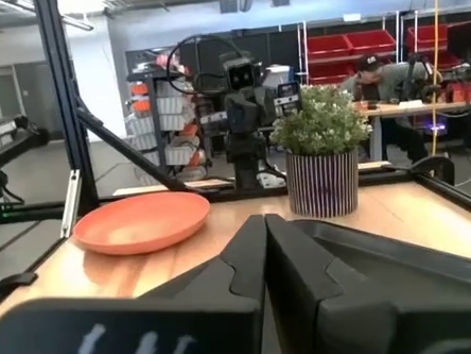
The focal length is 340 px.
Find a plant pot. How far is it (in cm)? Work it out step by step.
Position in the image: (323, 177)
Endpoints: (288, 186), (358, 182)
Apparent span = sqrt((358 - 288)^2 + (186 - 182)^2) = 70 px
Physical span: about 12.1 cm
Depth = focal length * physical span / apparent span = 340 * 12.1 / 70 = 58.8 cm
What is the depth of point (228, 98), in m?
0.569
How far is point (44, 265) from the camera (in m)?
0.543
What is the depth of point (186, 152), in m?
2.952
